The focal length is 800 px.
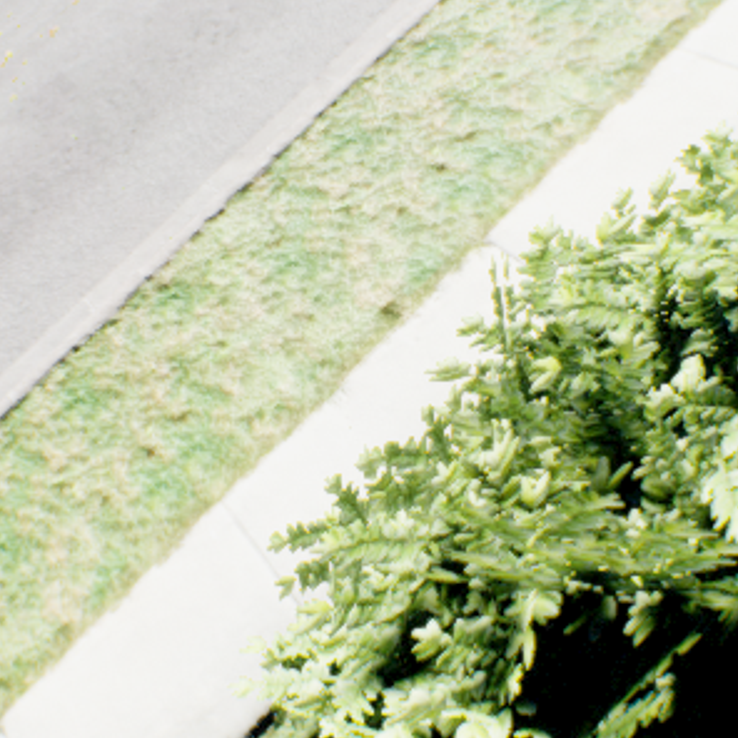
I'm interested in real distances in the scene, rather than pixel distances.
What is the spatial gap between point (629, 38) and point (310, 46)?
2750mm

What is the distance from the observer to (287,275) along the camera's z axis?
5.40m

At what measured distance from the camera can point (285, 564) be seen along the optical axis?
4460mm

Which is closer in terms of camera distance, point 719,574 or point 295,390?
point 719,574

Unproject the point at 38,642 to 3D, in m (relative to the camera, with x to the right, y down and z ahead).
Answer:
(-1.97, 1.61, 4.86)

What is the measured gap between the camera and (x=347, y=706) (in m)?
2.83

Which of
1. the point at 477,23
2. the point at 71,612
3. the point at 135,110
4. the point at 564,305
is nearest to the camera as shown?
the point at 564,305

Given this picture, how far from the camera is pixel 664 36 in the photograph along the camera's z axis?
505 cm

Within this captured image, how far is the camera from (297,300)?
527 cm

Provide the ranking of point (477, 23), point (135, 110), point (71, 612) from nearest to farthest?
1. point (71, 612)
2. point (477, 23)
3. point (135, 110)

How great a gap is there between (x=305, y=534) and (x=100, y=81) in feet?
19.6

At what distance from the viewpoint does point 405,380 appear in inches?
184

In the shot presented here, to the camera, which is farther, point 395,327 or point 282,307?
point 282,307

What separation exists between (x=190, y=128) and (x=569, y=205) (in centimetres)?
359

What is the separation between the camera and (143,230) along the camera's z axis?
6.41 m

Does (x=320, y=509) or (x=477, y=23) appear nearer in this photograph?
(x=320, y=509)

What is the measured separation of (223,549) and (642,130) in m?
3.53

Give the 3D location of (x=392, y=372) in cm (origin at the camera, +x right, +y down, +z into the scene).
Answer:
(14, 1, 473)

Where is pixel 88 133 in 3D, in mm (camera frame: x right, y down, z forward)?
(-2665, -2246, 7362)

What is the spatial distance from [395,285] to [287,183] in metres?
1.40

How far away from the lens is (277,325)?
5234mm

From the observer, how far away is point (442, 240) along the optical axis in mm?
5017

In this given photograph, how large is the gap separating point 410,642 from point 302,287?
108 inches
